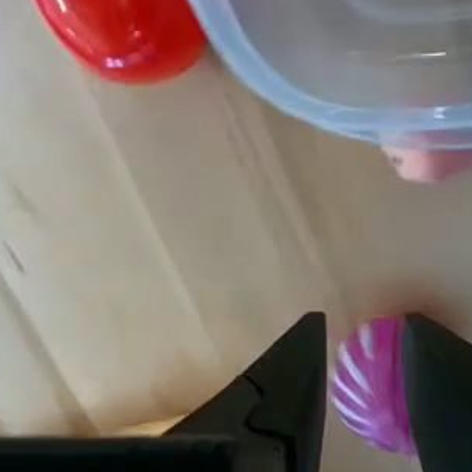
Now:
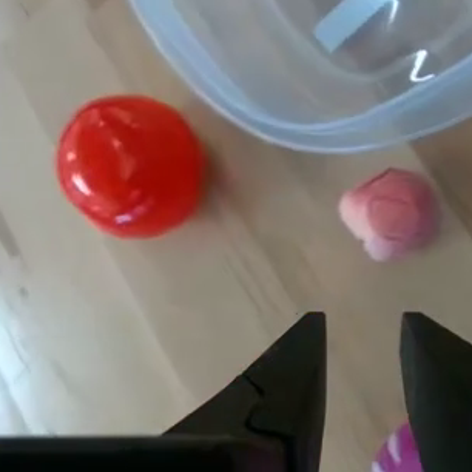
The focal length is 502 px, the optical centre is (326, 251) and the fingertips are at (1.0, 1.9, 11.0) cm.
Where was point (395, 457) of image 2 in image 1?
[367, 352]
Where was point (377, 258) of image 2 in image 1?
[404, 176]
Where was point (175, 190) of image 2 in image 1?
[178, 42]
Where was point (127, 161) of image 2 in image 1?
out of view
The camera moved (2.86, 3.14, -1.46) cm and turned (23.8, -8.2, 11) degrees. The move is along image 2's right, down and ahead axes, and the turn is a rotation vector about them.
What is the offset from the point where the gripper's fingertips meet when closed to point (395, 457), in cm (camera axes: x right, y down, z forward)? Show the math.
Same point in image 1: (367, 352)
Lens distortion: small
With the camera's turn undone = (367, 352) rotated by (-23.8, 8.2, -11) degrees = (503, 590)
Disparity in y = 590 − 457 = 133 px
Pixels from centre = 590 − 251 = 339 px
Depth = (focal length × move down − pixels from centre × move ahead) ÷ disparity = (502 × 3.14 − 339 × (-1.46)) ÷ 133 = (1576.28 − (-494.94)) ÷ 133 = 2071.22 ÷ 133 = 15.6 cm
Right of the camera = (x − centre x) × depth ÷ focal length = (395 − 326) × 15.6 ÷ 502 = 2.1 cm
Down from the camera = (y − centre y) × depth ÷ focal length = (457 − 251) × 15.6 ÷ 502 = 6.4 cm
From the fingertips = (right, down, depth) − fingertips = (2.1, 6.4, 15.6) − (1.0, 1.9, 11.0) = (1.1, 4.5, 4.6) cm
Is that point where the fingertips would close? no
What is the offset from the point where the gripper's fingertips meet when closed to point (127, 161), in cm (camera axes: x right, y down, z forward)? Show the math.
Same point in image 1: out of view, so can't triangulate
Depth ≈ 17.4 cm
Right of the camera = (x − centre x) × depth ÷ focal length = (127 − 326) × 17.4 ÷ 502 = -6.9 cm
Down from the camera = (y − centre y) × depth ÷ focal length = (161 − 251) × 17.4 ÷ 502 = -3.1 cm
From the fingertips = (right, down, depth) − fingertips = (-6.9, -3.1, 17.4) − (1.0, 1.9, 11.0) = (-7.9, -5.0, 6.4) cm
Is that point where the fingertips would close? no
